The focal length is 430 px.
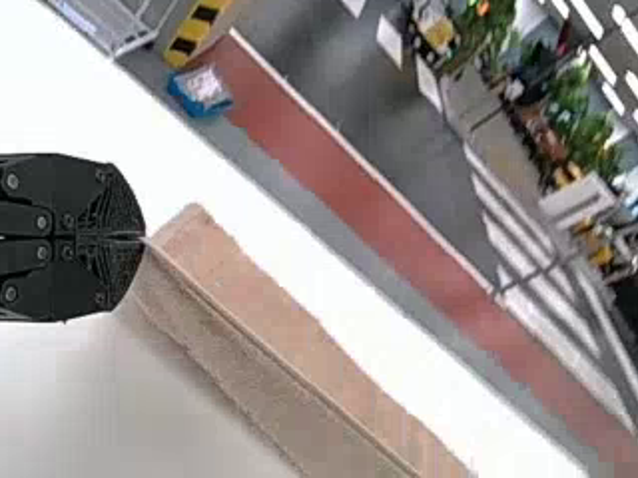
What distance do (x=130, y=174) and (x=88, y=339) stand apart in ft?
0.605

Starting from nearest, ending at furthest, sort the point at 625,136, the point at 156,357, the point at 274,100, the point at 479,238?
1. the point at 156,357
2. the point at 274,100
3. the point at 479,238
4. the point at 625,136

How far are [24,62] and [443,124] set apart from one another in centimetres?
635.3

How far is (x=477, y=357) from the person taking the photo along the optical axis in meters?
2.832

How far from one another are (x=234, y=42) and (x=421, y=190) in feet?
6.659

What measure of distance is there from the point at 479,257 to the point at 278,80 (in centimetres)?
237.7

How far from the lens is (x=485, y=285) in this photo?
3.692 meters

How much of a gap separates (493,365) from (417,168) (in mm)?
1956

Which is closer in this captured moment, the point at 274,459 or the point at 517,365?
the point at 274,459

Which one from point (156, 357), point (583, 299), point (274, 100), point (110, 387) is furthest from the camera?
point (583, 299)

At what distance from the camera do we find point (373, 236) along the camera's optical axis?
2.699 meters

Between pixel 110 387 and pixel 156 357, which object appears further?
pixel 156 357

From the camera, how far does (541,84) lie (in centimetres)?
793.5

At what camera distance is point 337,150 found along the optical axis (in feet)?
9.994

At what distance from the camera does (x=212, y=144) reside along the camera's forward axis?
1998 millimetres

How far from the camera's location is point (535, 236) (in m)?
6.433

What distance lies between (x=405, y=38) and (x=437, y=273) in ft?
21.234

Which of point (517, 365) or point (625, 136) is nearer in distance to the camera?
point (517, 365)

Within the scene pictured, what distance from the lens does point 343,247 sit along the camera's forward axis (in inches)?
93.01

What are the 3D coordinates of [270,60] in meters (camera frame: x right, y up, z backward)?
(-0.353, 1.276, -3.057)

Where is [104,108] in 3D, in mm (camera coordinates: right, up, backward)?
(-234, 143, -453)

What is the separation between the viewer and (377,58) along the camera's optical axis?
5587 millimetres

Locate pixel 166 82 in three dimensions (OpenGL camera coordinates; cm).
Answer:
(-72.3, 74.2, -198.8)
